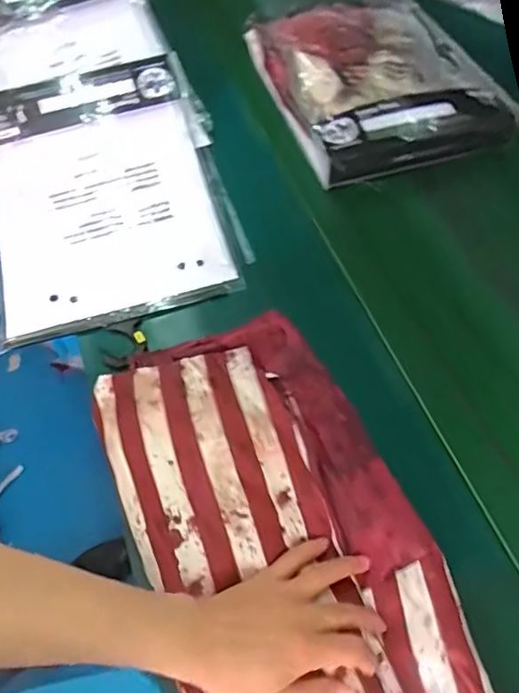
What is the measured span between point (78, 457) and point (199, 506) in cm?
102.4

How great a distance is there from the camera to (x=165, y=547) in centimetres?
47.8

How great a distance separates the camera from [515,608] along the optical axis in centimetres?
50.7

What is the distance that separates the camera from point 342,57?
2.696 feet

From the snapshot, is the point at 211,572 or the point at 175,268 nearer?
the point at 211,572

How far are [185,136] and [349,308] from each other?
1.183 ft

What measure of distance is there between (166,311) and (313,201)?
0.775 ft

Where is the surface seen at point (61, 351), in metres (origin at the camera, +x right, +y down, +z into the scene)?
(-0.548, 0.014, 1.514)

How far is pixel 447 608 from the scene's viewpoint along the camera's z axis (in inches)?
17.86

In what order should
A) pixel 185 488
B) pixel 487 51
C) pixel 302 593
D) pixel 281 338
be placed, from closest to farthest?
pixel 302 593
pixel 185 488
pixel 281 338
pixel 487 51

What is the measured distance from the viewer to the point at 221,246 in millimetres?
715

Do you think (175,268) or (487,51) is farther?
(487,51)

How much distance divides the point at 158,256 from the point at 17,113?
318 millimetres

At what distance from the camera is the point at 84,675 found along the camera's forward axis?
2.374 ft

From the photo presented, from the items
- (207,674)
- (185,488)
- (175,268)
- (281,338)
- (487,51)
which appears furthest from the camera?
(487,51)

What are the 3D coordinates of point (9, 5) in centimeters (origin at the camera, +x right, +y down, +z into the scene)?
(-39.3, -53.6, 87.5)

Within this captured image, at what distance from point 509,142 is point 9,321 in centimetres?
70.9

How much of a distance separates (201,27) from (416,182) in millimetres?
532

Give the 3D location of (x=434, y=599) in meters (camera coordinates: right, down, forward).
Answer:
(0.150, 0.217, 0.461)

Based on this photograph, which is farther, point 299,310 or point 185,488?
point 299,310

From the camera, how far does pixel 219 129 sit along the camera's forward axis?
938 mm

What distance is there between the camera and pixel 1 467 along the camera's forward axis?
4.514ft

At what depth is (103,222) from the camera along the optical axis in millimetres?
766
